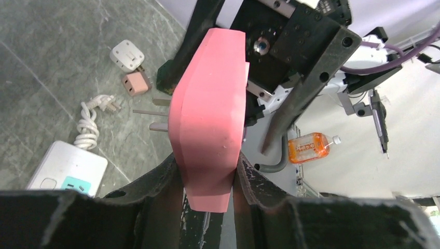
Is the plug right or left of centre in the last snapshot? left
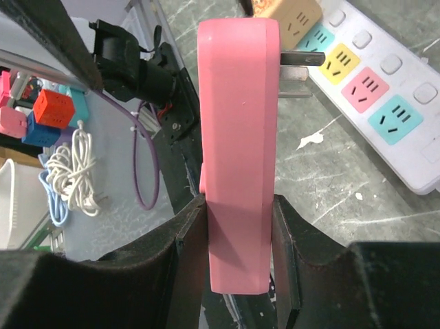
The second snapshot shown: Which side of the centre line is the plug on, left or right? right
